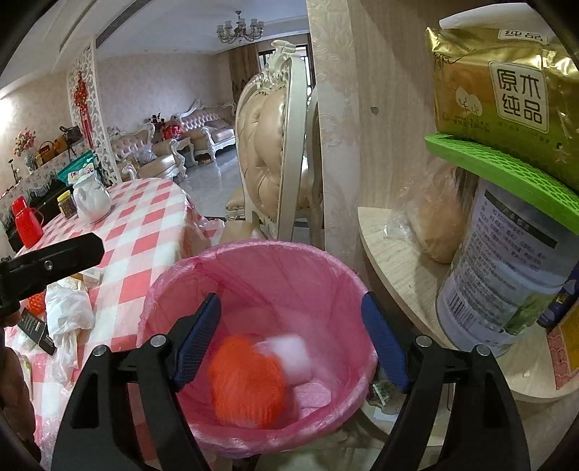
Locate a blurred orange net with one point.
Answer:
[250, 384]

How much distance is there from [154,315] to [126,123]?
13.186ft

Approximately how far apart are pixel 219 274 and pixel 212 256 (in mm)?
27

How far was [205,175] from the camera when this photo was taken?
10.840ft

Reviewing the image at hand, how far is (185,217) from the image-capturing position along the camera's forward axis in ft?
1.382

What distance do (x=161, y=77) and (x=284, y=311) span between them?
4786 mm

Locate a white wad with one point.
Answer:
[290,355]

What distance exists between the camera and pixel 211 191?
106.38 inches

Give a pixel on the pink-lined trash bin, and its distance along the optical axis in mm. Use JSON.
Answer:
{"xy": [181, 275], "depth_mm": 246}

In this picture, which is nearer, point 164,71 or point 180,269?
point 180,269

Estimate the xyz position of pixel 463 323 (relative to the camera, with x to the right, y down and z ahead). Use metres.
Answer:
(0.123, 0.061, 0.117)

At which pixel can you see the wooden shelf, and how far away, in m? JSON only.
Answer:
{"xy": [398, 254], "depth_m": 0.220}

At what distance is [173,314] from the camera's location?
0.756ft

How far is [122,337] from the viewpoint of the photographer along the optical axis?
0.187 metres

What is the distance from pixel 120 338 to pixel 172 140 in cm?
348.8

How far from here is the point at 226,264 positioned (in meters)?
0.280

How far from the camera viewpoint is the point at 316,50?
214mm

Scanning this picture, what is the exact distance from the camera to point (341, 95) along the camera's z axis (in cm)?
24.5

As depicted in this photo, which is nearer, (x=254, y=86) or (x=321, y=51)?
(x=321, y=51)

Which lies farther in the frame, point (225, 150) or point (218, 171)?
point (225, 150)

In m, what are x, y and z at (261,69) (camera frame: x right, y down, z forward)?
(-0.754, -4.171, 4.282)
